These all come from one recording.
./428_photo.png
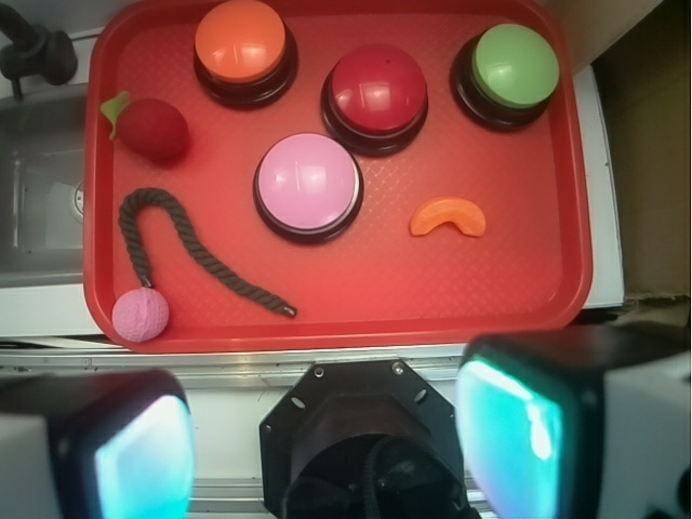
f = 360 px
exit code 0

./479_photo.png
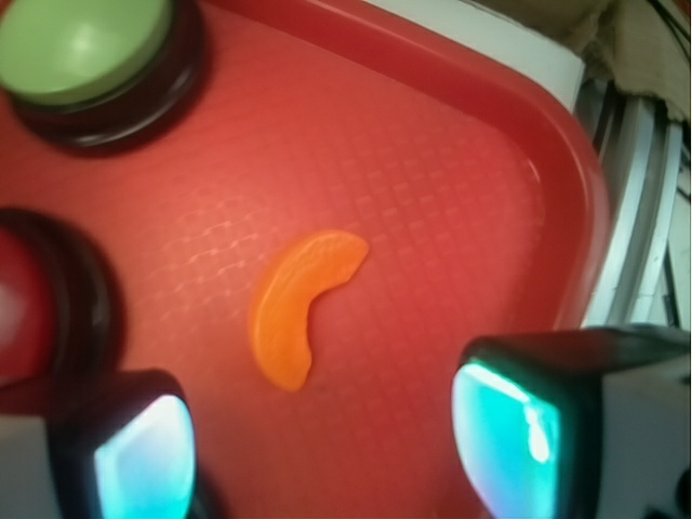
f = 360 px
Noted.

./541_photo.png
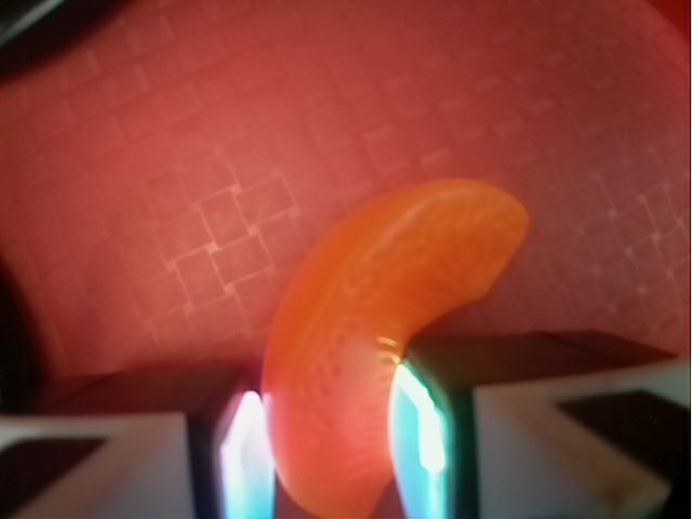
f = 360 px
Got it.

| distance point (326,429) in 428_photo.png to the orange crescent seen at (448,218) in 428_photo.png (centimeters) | 18.2 |
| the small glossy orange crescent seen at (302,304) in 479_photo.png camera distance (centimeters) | 12.7 |
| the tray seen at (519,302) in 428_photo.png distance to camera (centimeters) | 29.4 |
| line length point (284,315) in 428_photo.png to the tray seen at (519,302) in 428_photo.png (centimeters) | 19.6 |
